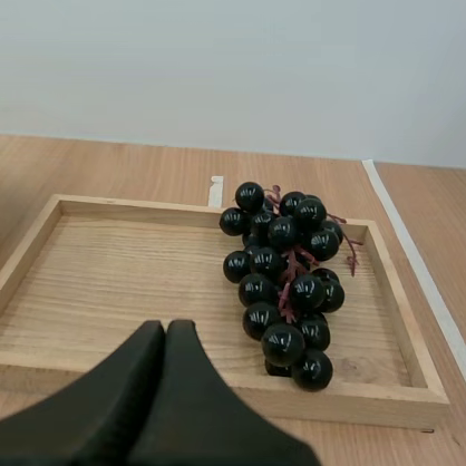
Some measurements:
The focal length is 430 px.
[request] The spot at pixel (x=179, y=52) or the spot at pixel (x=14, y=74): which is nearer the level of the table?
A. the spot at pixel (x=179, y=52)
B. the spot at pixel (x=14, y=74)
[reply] B
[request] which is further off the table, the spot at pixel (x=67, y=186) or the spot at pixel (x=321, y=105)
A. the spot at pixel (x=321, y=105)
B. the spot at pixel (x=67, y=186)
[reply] A
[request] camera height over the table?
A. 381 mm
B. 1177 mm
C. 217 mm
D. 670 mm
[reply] C
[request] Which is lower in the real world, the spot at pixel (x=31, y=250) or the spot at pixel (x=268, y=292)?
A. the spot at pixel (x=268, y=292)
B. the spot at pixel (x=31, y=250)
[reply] B
